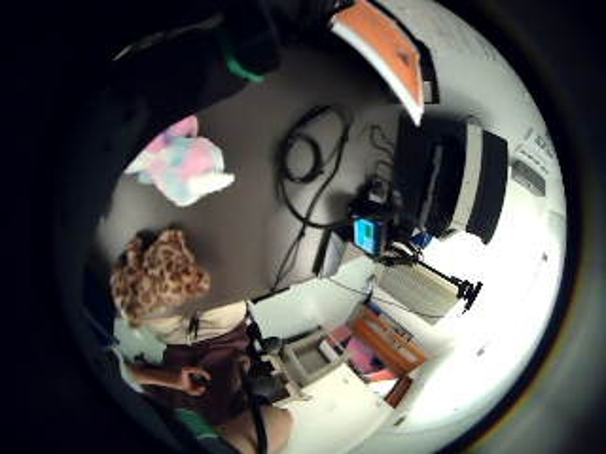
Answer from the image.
The distance from the surface at <317, 214> to the surface at <254, 258> is 0.158 m.
The range offset of the surface at <330, 209> beyond the surface at <254, 258> is 0.073 m.
Along the camera's viewing axis, the surface at <231, 258> is 0.227 m out.
Going straight from the surface at <228, 244> to the surface at <334, 110> covers 0.317 m.
The depth of the surface at <317, 214> is 0.313 m.
The camera depth at the surface at <228, 244> is 0.215 m.
From the camera's viewpoint, the closer of the surface at <347, 176> and the surface at <334, 110> is the surface at <334, 110>.
The segment joining the surface at <330, 209> and the surface at <231, 258> has a length of 0.231 m.
